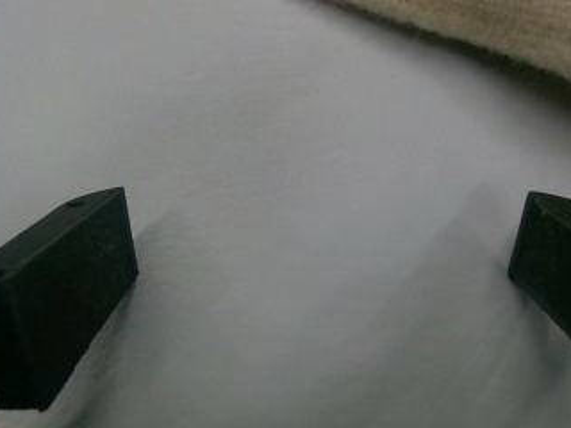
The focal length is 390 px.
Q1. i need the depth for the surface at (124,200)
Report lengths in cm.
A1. Approximately 8.3 cm

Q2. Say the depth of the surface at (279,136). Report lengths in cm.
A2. Approximately 11.4 cm

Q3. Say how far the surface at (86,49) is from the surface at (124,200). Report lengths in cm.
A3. Approximately 7.5 cm

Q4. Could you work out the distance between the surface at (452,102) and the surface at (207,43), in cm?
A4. Approximately 8.1 cm

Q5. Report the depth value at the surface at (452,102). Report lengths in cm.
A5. Approximately 11.8 cm

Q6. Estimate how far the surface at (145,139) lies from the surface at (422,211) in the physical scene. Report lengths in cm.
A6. Approximately 8.1 cm

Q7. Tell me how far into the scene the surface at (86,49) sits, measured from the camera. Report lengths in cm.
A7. Approximately 12.8 cm

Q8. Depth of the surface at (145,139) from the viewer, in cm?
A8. Approximately 11.3 cm

